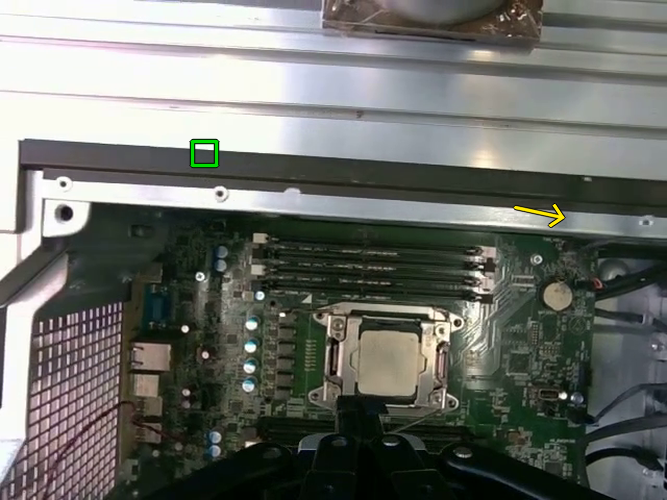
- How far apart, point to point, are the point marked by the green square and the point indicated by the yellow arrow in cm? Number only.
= 11.8
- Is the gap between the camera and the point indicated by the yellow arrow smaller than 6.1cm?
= no
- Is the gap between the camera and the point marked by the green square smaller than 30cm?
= yes
